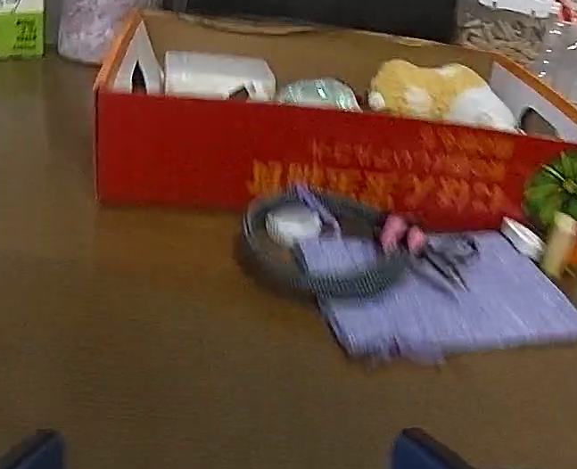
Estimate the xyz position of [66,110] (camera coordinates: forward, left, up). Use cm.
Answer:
(50.6, 17.5, 10.1)

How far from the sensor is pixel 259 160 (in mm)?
364

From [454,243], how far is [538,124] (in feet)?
0.623

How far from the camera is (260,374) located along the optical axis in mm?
268

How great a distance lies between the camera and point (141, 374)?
0.258m

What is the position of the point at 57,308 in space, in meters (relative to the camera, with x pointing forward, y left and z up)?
(0.286, 0.104, -0.033)

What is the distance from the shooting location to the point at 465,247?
36.9 centimetres

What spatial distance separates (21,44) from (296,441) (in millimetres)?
545

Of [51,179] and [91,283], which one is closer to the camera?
[91,283]

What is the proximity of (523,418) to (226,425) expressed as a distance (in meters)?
0.126

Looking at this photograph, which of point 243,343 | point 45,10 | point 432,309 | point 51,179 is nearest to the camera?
point 243,343

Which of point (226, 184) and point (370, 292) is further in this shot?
point (226, 184)

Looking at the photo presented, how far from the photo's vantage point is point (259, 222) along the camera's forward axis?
356 millimetres

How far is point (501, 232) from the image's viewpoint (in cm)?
40.4

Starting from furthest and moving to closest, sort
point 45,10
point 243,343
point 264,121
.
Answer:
point 45,10, point 264,121, point 243,343

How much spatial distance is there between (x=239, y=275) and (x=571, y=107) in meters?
0.289

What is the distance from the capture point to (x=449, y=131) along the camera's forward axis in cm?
36.5

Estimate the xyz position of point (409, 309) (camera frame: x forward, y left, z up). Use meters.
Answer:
(0.313, -0.058, -0.035)

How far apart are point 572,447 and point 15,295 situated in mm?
256

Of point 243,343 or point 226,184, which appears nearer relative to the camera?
point 243,343

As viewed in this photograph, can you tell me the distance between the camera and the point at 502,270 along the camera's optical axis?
360 millimetres

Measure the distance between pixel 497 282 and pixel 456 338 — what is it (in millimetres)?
62

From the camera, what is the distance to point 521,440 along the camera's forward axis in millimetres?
252
